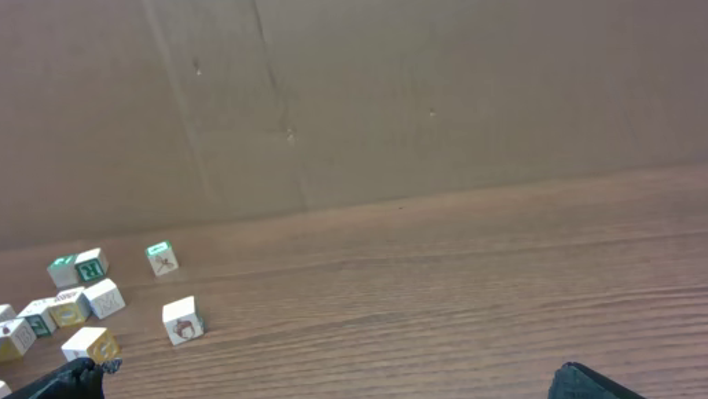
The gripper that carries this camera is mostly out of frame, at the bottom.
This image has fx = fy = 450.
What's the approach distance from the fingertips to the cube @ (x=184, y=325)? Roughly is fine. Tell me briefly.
Still 11 inches.
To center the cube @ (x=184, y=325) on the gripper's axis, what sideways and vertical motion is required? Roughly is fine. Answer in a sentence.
Shift 6 inches to the left and 8 inches down.
